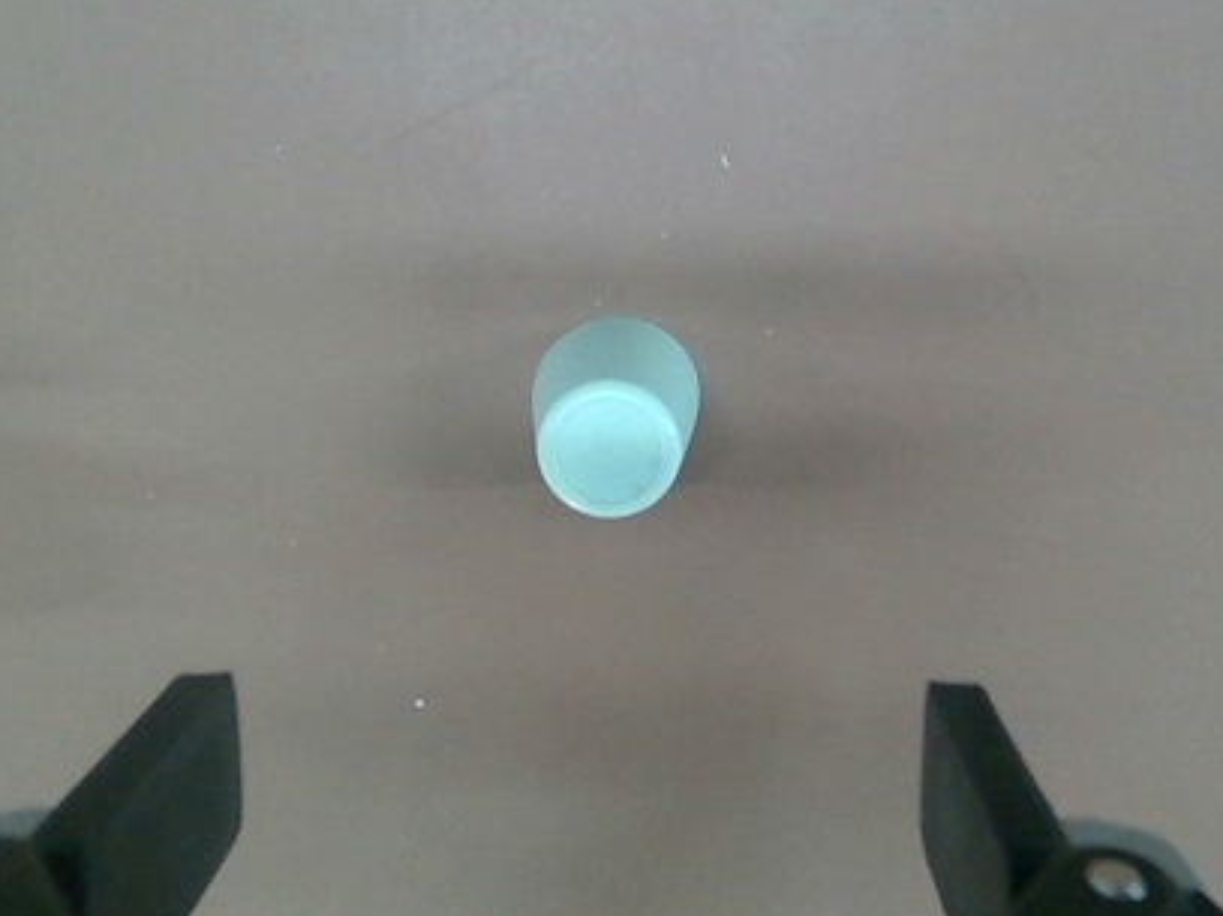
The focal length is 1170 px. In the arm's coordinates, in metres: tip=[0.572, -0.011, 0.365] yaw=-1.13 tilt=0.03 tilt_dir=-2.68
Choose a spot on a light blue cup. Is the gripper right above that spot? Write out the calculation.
Light blue cup: pixel (617, 388)
Where the gripper would land: (636, 303)
Offset right in the image: about -0.006 m
Offset up in the image: about -0.019 m
Image right, in the arm's axes = (cos(yaw), sin(yaw)) = (cos(-1.13), sin(-1.13)) = (0.427, -0.904)
Image up, in the arm's axes = (-sin(yaw), cos(yaw)) = (0.904, 0.427)
Move = offset right * image right + offset up * image up = -0.006 * (0.427, -0.904) + (-0.019) * (0.904, 0.427) = (-0.020, -0.003) m
Target = tip + move = (0.572, -0.011) + (-0.020, -0.003) = (0.552, -0.014) m
Distance to move = sqrt((-0.020)^2 + (-0.003)^2) = 0.02022 m
Lined up (within 0.02 m)? 0.02022 >= 0.02, so no
